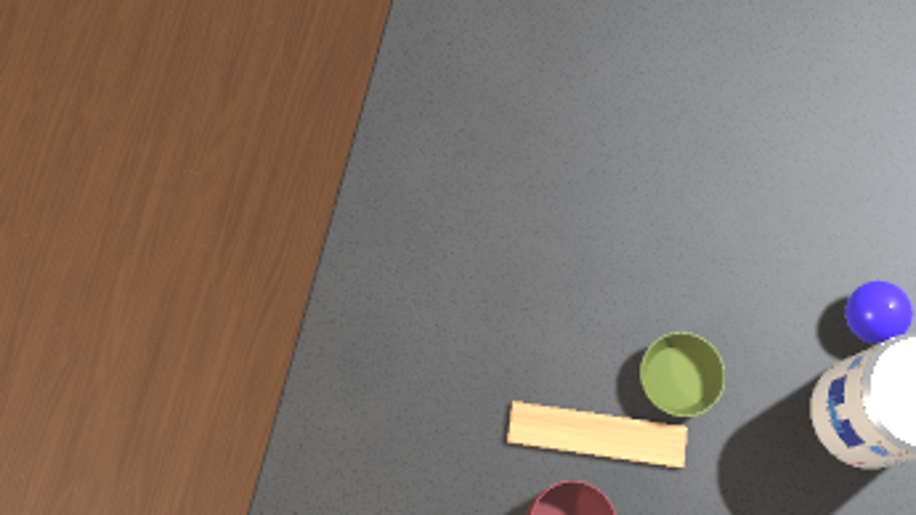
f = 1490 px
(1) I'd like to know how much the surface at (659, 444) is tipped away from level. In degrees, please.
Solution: About 0°.
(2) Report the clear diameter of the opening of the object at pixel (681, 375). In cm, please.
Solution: About 5.4cm.
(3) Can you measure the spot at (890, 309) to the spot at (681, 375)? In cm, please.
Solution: About 14.3cm.
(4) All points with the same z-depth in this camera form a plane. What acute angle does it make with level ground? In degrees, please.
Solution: About 13°.
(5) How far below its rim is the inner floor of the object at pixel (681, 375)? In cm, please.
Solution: About 1.8cm.
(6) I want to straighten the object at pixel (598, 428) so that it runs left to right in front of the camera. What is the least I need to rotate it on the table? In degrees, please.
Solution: About 7°.
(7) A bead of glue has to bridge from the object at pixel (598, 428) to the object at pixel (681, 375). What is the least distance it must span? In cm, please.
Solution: About 0.8cm.
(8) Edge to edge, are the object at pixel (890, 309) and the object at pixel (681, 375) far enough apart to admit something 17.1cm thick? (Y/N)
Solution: N.
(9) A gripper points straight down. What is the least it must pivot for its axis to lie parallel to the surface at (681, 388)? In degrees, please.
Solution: About 90°.
